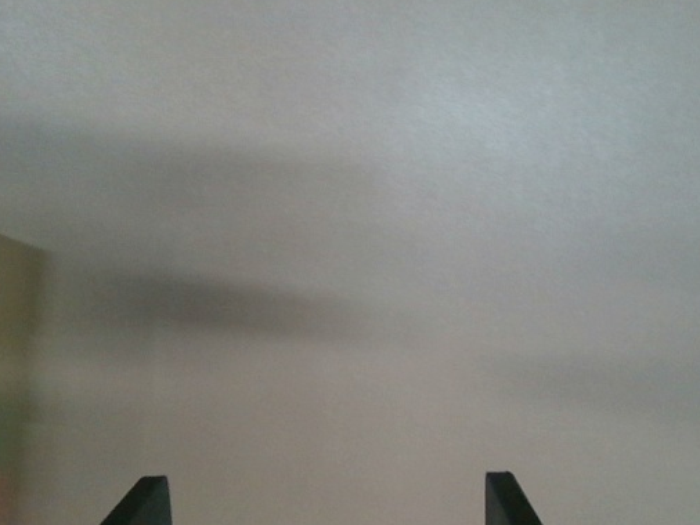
[INFO] the spot at pixel (75, 206) depth from viewpoint (mm): 339
[INFO] the spot at pixel (331, 292) camera distance (mm): 352
[INFO] depth separation the spot at pixel (500, 97) to the spot at pixel (411, 473) (mm): 57
[INFO] the spot at pixel (89, 69) distance to camera (mm): 321
